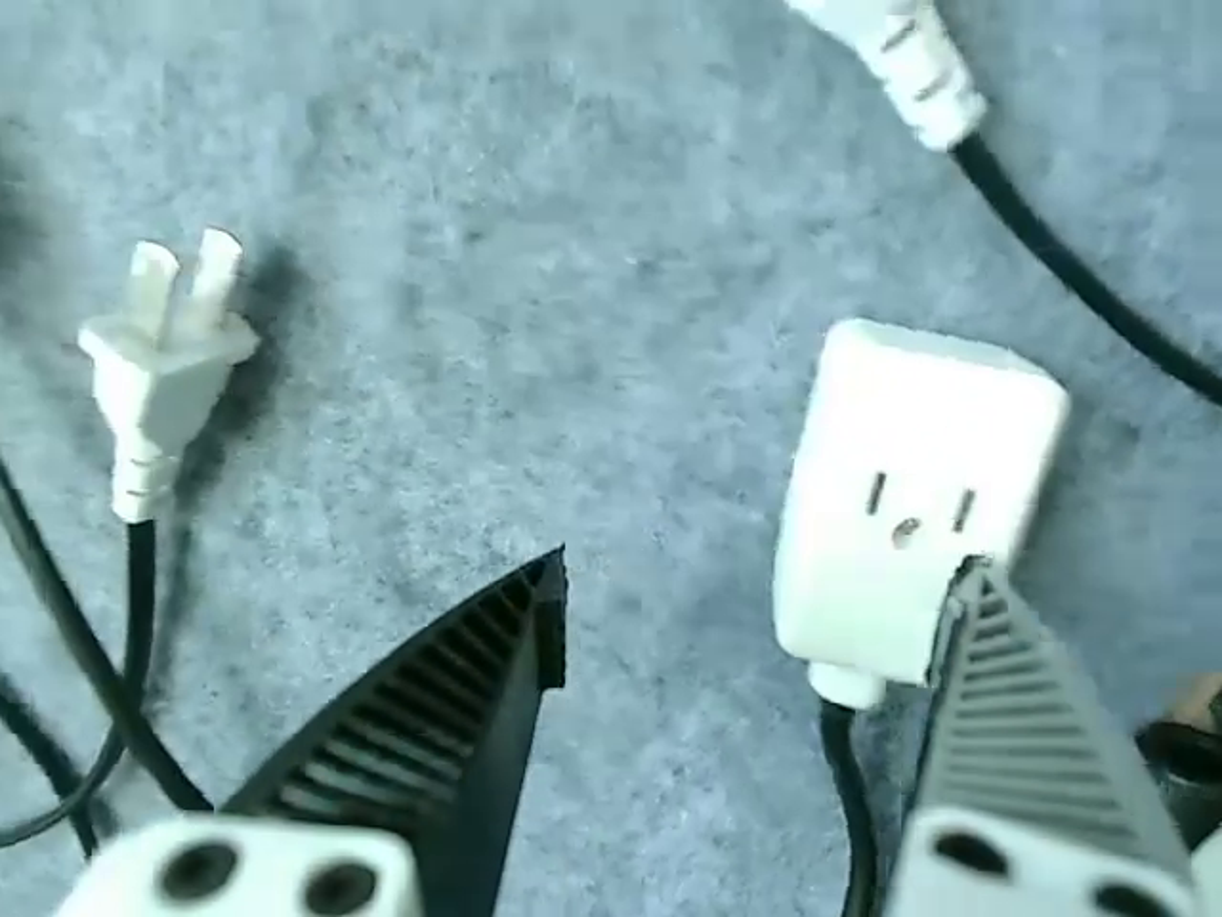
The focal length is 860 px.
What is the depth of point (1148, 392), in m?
0.127
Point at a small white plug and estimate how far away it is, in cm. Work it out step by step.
Pixel: (163, 362)
Edges: (84, 323), (216, 400)
Size in the image = sqrt((216 - 84)^2 + (400 - 323)^2) = 153 px
Actual size ≈ 2.3 cm
Depth = focal length * actual size / size in the image = 860 * 2.3 / 153 = 12.9 cm
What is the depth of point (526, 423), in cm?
14.3
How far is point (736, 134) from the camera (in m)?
0.122
